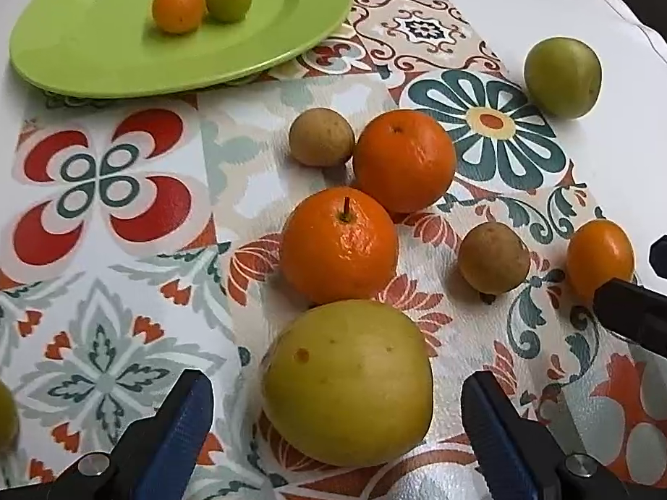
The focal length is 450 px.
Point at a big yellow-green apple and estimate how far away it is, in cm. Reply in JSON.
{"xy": [348, 381], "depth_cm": 10.3}
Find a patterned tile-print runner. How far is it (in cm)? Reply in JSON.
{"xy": [111, 278], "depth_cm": 15.4}
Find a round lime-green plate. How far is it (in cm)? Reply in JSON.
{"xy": [90, 40], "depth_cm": 21.3}
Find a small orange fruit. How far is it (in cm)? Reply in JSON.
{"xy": [178, 7], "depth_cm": 20.2}
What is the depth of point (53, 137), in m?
0.18
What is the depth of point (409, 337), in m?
0.11
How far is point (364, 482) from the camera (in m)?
0.13
